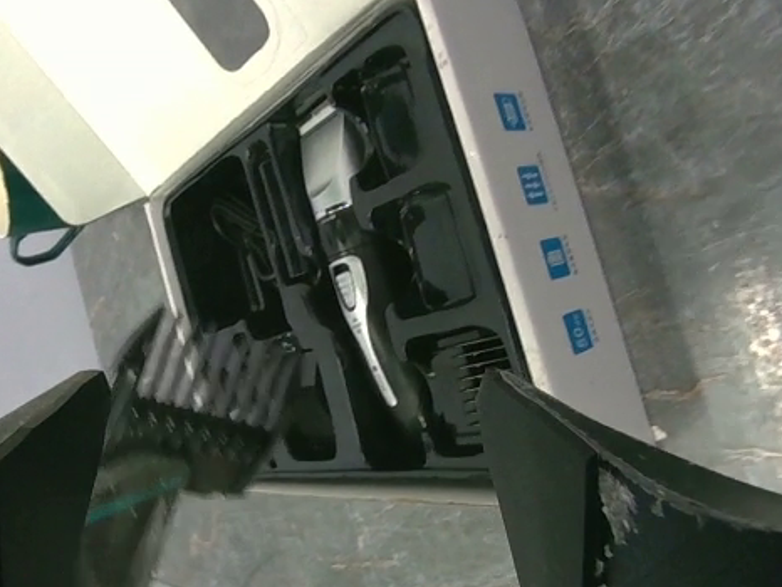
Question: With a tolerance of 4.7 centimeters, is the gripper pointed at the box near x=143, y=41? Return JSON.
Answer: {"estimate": false}

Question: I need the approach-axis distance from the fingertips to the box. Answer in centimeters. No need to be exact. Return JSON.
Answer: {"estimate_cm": 25}

